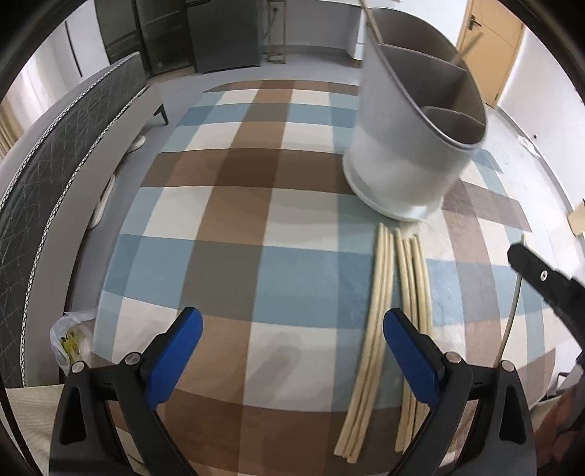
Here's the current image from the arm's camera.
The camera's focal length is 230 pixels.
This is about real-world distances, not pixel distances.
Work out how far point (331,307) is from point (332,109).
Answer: It's about 0.292 metres.
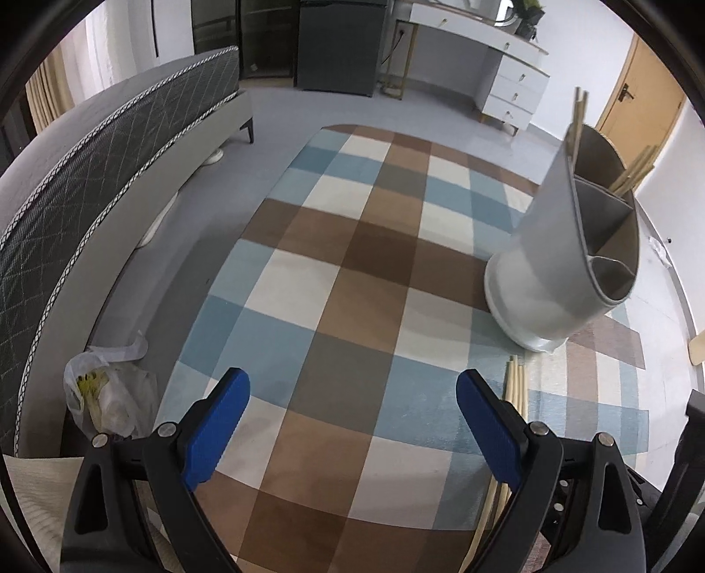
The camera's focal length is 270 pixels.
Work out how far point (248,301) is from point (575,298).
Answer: It's about 0.248 metres.
